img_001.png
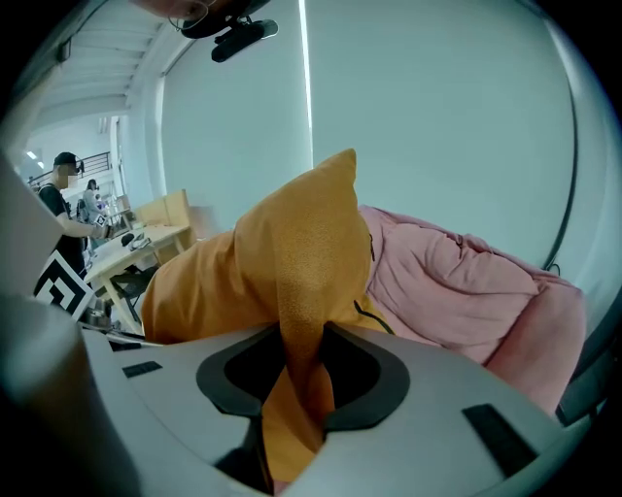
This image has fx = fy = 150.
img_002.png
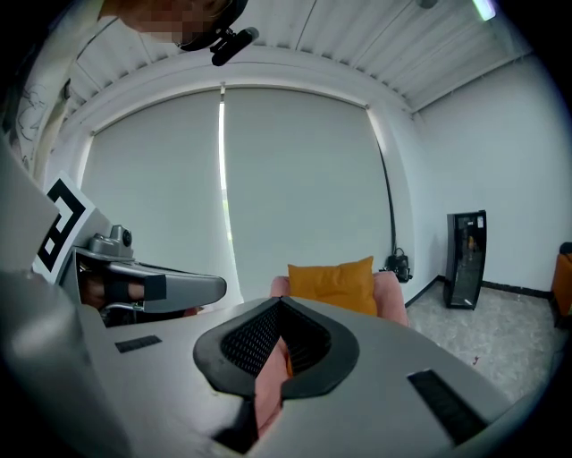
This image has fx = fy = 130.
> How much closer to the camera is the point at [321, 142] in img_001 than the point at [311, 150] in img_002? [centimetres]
49.6 cm.
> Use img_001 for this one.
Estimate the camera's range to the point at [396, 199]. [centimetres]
59.1 cm.
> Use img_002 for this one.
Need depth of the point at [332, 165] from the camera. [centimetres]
114.2 cm.
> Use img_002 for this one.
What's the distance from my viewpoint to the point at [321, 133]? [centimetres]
111.3 cm.
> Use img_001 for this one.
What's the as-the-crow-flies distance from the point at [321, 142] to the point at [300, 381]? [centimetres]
77.0 cm.
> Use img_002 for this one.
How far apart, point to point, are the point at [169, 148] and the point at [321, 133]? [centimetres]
135.6 cm.
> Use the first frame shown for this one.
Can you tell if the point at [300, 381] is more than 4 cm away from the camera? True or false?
True.
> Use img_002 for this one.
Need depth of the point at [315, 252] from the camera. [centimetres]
109.5 cm.
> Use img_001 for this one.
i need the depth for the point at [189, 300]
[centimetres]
12.2 cm.
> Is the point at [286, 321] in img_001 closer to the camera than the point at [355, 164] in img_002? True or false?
True.
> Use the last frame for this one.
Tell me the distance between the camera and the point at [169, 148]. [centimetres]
80.6 cm.
